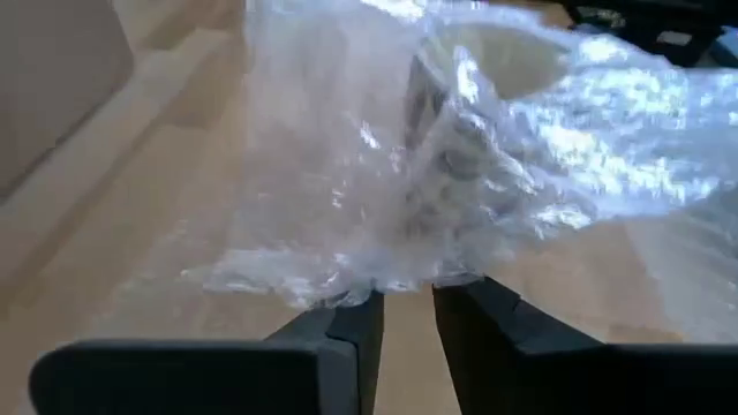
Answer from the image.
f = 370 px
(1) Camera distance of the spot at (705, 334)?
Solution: Approximately 199 millimeters.
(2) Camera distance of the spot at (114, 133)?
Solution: Approximately 273 millimeters.
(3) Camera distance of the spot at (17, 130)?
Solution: Approximately 226 millimeters.
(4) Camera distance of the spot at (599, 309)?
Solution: Approximately 204 millimeters.
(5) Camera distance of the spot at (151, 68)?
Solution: Approximately 336 millimeters.
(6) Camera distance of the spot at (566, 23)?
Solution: Approximately 494 millimeters.
